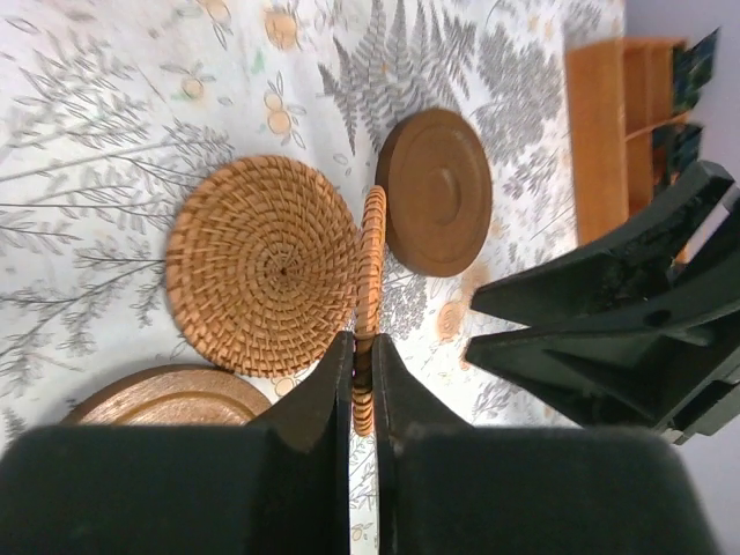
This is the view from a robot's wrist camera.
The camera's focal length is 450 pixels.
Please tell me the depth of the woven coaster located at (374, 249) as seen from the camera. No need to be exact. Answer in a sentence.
Measured from the camera, the woven coaster located at (374, 249) is 14cm away.
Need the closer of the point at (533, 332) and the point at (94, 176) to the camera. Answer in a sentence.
Between the point at (94, 176) and the point at (533, 332), the nearer to the camera turns out to be the point at (94, 176).
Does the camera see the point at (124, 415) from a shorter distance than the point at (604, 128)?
Yep.
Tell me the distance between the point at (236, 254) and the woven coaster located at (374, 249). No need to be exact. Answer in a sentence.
In the real scene, the point at (236, 254) and the woven coaster located at (374, 249) are separated by 8cm, point to point.
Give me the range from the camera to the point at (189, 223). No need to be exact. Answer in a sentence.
Seen from the camera, the point at (189, 223) lies at a depth of 19cm.
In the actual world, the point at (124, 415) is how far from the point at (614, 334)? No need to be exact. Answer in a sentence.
The vector from the point at (124, 415) to the point at (614, 334) has a length of 19cm.
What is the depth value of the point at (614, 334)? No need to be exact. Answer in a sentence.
The photo places the point at (614, 334) at a depth of 17cm.
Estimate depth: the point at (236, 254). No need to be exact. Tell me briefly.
The point at (236, 254) sits 20cm from the camera.
